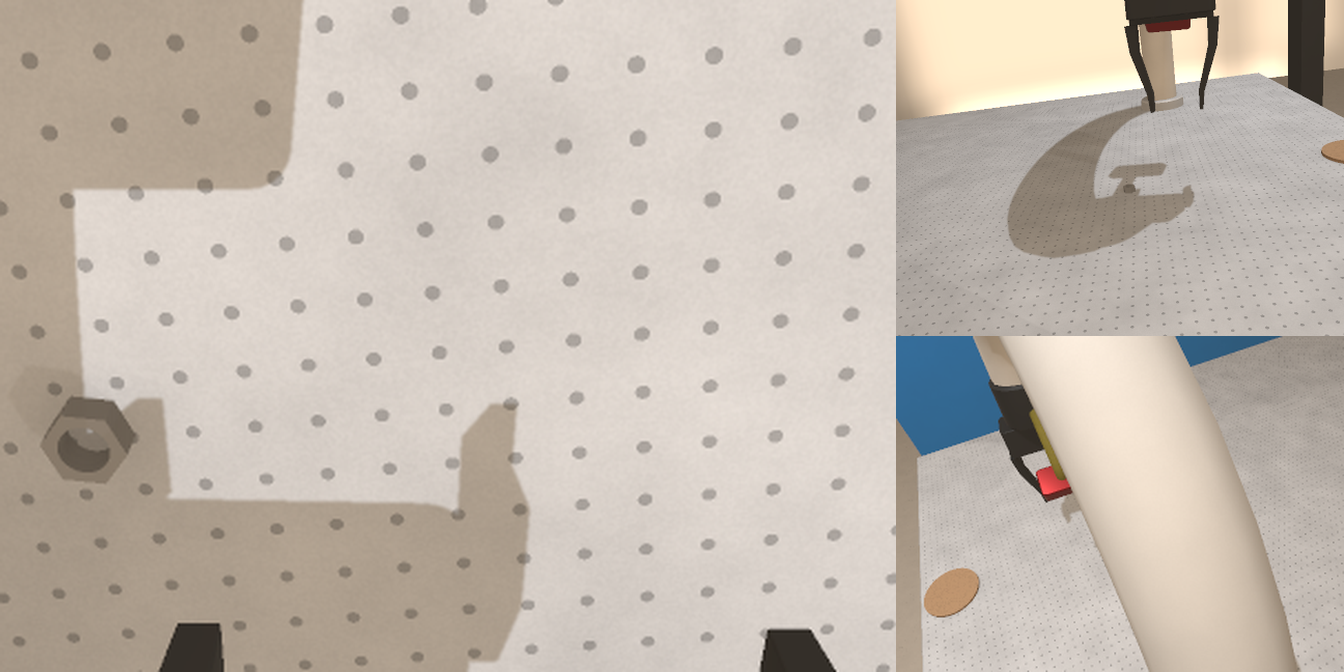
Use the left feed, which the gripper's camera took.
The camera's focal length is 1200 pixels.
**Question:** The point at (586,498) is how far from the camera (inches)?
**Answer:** 8.4 in.

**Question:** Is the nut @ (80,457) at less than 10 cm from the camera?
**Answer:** Nope.

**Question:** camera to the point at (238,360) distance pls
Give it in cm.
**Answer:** 19.9 cm.

